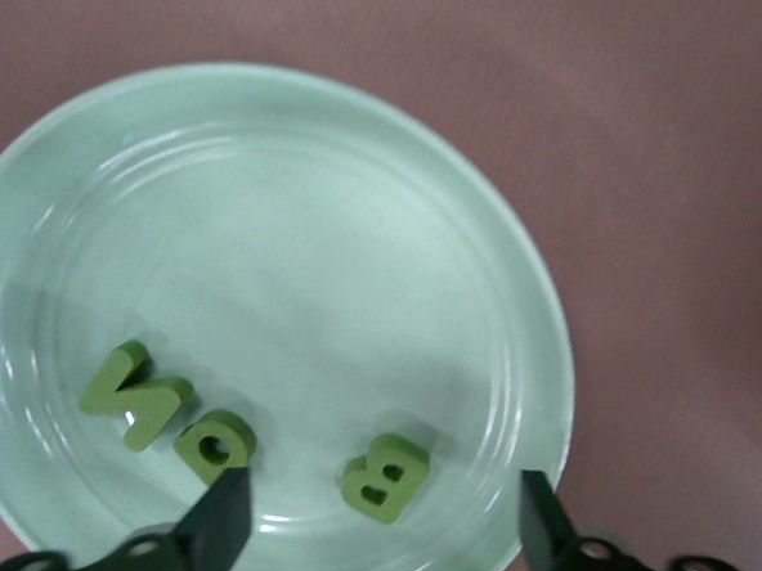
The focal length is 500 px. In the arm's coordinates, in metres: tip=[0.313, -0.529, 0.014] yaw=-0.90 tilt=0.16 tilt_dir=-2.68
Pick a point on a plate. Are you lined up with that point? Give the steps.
Plate: pixel (306, 257)
Spot straight below the gripper: (387, 481)
Gap right in the image ≈ -0.024 m
Gap up in the image ≈ 0.079 m
Image right, in the arm's axes = (cos(yaw), sin(yaw)) = (cos(-0.90), sin(-0.90)) = (0.622, -0.783)
Image up, in the arm's axes = (-sin(yaw), cos(yaw)) = (0.783, 0.622)
Move = gap right × image right + gap up × image up = -0.024 × (0.622, -0.783) + 0.079 × (0.783, 0.622) = (0.047, 0.068) m
New position = tip + move = (0.313, -0.529) + (0.047, 0.068) = (0.360, -0.461) m
Distance to move = √(0.047² + 0.068²) = 0.083 m
Lined up (within 0.02 m)? 0.083 ≥ 0.02, so no
